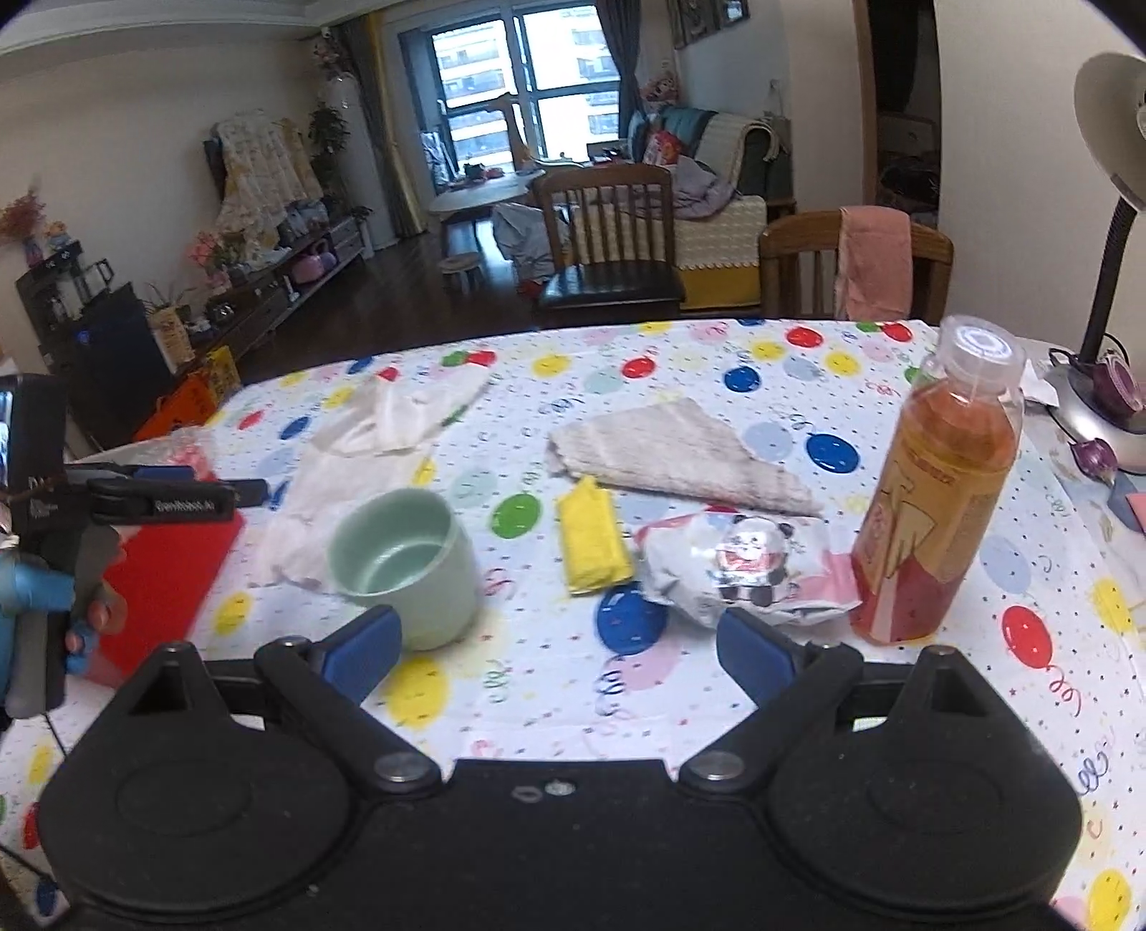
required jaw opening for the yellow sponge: 3.9 cm
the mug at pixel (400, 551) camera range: 34.2 cm
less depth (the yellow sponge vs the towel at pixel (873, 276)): the yellow sponge
